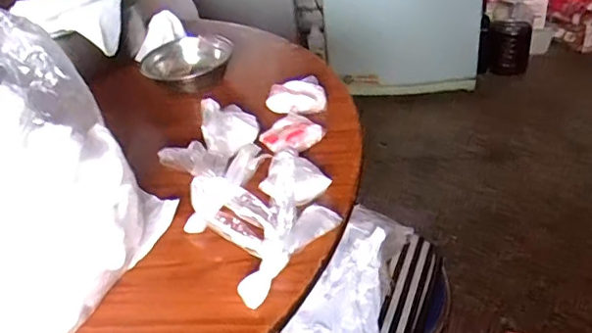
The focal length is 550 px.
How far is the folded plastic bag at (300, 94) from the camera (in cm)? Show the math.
Endpoints: (265, 105), (325, 92)
True span ≈ 7.5 cm
Span in the image = √((325 − 265)² + (105 − 92)²) = 61 px
Depth = focal length × true span / span in the image = 550 × 7.5 / 61 = 67.6 cm
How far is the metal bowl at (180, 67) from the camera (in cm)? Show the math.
Endpoints: (139, 63), (230, 58)
True span ≈ 12.8 cm
Span in the image = √((230 − 139)² + (63 − 58)²) = 91 px
Depth = focal length × true span / span in the image = 550 × 12.8 / 91 = 77.4 cm
